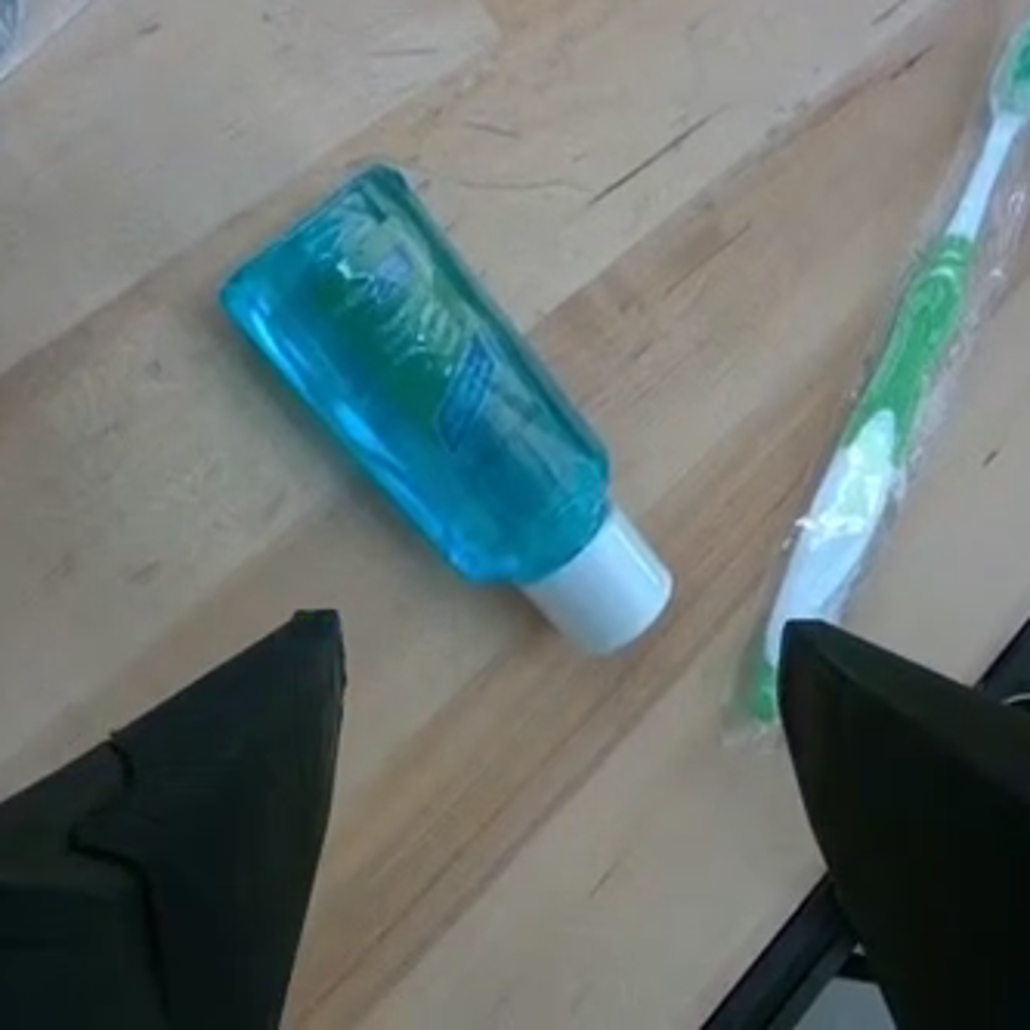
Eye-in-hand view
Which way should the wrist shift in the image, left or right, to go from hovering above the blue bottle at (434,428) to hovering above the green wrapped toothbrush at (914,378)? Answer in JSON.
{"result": "right"}
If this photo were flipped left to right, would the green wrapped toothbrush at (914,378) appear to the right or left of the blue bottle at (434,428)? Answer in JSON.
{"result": "left"}
